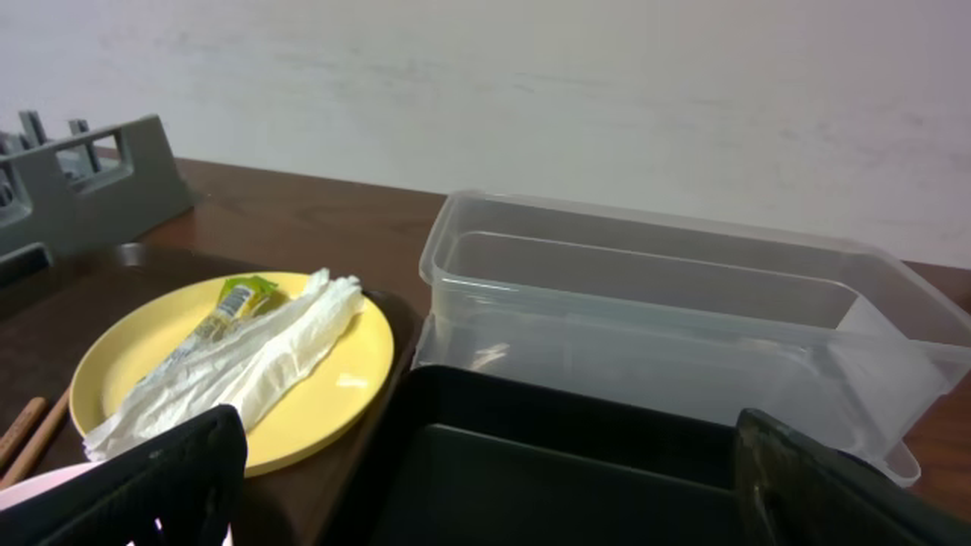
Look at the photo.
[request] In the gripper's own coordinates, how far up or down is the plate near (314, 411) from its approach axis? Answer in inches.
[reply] You'd move 5.3 in down.
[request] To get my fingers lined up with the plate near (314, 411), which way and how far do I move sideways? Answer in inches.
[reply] About 4.1 in left.
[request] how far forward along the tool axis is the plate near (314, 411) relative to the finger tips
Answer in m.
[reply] 0.167 m more.
